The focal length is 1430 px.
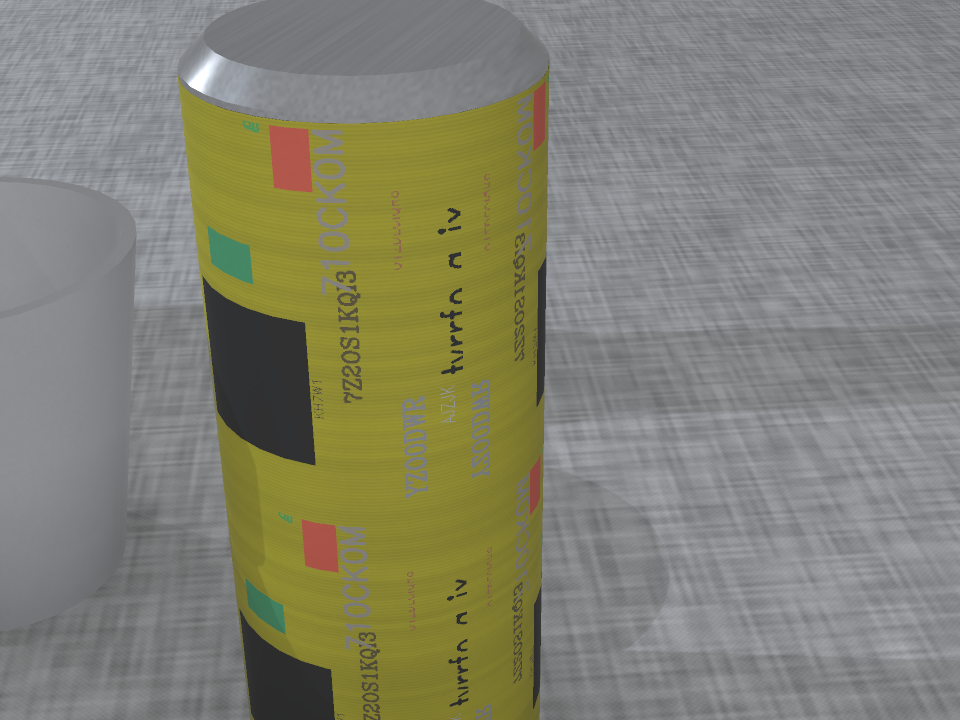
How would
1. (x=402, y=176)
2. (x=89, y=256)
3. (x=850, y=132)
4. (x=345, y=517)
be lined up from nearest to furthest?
(x=402, y=176) < (x=345, y=517) < (x=89, y=256) < (x=850, y=132)

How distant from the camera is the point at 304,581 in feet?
0.725

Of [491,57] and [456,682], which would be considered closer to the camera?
[491,57]

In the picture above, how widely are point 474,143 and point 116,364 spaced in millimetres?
124

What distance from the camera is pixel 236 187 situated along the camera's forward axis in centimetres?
19.3

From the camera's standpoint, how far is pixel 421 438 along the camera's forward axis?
0.680 ft

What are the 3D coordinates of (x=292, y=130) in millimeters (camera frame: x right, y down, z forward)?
(-24, -30, 185)

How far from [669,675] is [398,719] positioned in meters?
0.072

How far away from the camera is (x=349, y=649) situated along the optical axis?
0.225m

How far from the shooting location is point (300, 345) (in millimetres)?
200

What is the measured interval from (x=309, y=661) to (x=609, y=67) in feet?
1.475

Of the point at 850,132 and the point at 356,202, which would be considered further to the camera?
the point at 850,132

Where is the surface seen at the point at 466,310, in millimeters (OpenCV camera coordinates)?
(-2, -7, 201)

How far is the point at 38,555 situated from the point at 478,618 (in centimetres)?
10.8

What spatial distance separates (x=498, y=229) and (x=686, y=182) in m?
0.324

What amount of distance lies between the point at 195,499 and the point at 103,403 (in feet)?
0.192

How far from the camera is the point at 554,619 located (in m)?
0.298

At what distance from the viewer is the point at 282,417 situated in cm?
20.8

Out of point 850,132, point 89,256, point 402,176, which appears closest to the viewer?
point 402,176

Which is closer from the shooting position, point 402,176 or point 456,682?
point 402,176

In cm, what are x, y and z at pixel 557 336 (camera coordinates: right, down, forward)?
(2.2, -0.7, 40.9)

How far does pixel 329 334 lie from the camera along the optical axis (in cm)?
19.8

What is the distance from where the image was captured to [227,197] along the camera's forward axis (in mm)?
196
